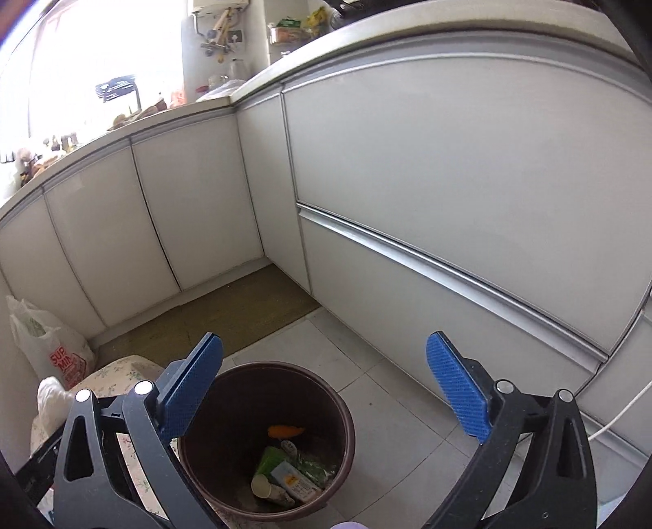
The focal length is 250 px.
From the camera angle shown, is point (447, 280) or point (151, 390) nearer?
point (151, 390)

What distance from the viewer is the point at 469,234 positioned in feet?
0.950

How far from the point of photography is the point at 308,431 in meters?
0.475

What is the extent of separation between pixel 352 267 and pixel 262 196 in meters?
0.473

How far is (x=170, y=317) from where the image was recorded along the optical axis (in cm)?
90.7

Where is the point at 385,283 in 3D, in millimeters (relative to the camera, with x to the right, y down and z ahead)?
(115, 34, 478)

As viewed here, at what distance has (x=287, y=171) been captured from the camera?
62.2 centimetres

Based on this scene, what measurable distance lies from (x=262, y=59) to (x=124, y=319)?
139.5 centimetres

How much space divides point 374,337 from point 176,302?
82.7 centimetres

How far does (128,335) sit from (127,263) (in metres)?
0.345

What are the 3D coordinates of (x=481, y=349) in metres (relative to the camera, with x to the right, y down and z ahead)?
(0.247, 0.134, 0.328)

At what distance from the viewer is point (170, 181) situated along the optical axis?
2.403ft

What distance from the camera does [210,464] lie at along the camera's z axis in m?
0.283

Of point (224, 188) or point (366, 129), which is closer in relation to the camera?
point (366, 129)

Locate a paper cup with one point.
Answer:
[261,485]

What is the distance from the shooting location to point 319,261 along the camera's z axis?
26.78 inches

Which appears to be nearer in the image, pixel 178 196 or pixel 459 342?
pixel 459 342

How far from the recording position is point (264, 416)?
0.432 meters
